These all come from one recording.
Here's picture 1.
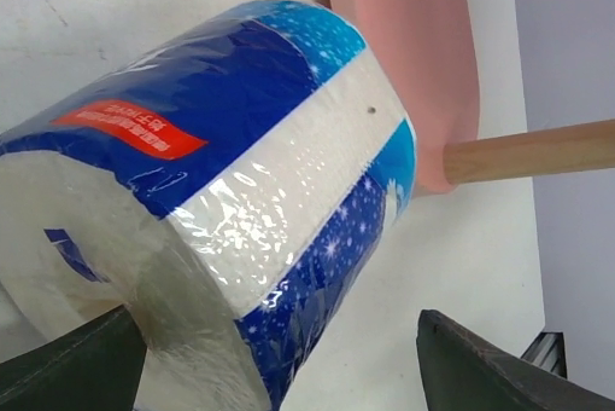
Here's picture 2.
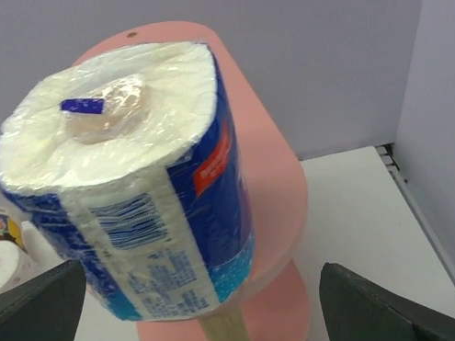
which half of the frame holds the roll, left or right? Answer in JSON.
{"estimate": "left"}
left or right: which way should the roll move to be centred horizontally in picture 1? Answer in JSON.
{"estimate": "right"}
